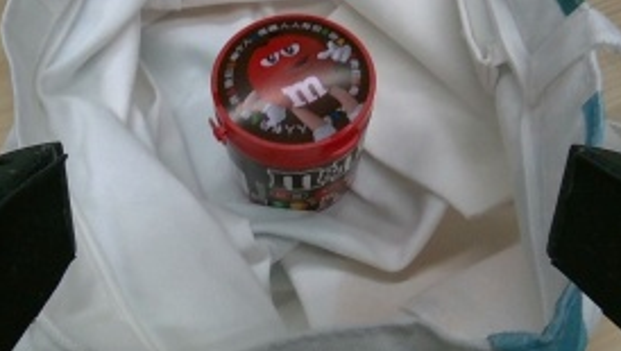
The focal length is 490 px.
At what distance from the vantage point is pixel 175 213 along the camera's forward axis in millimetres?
188

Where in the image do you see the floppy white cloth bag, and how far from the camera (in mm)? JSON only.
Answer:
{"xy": [137, 263], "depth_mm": 177}

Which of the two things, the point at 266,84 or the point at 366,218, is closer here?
the point at 266,84

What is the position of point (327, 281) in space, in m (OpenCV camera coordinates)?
(0.007, 0.045, 0.213)

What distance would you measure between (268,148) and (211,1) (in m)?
0.15

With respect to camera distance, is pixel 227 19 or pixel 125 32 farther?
pixel 227 19

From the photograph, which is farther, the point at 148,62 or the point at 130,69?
the point at 148,62

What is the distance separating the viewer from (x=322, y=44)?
0.20m

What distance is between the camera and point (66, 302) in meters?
0.17

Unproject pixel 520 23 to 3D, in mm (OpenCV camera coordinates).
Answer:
(85, -62, 204)

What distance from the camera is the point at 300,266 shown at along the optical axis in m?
0.21

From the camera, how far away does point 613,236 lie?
3.29 inches

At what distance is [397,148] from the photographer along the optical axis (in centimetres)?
25.2

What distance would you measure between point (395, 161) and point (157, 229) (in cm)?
12.1

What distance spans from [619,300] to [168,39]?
26.9 cm

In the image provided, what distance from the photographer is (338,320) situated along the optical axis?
0.679 ft

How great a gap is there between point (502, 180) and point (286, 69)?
0.11 metres

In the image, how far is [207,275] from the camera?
0.582ft
